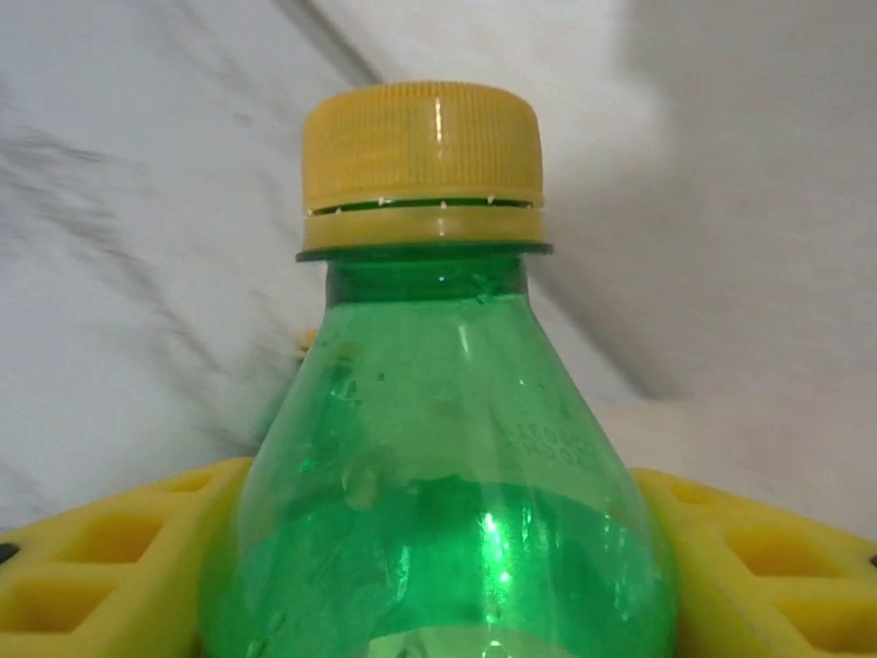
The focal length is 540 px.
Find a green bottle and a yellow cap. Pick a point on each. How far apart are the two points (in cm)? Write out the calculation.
Green bottle: pixel (440, 506), depth ≈ 6.0 cm
Yellow cap: pixel (409, 163), depth ≈ 7.1 cm
Gap across the image ≈ 4.2 cm
Depth gap = 7.1 - 6.0 = 1.1 cm
Total distance = sqrt(gap across the image^2 + depth gap^2) = sqrt(4.2^2 + 1.1^2) = 4.3 cm
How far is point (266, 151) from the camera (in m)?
0.351
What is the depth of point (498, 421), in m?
0.065
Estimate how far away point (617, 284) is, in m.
0.570
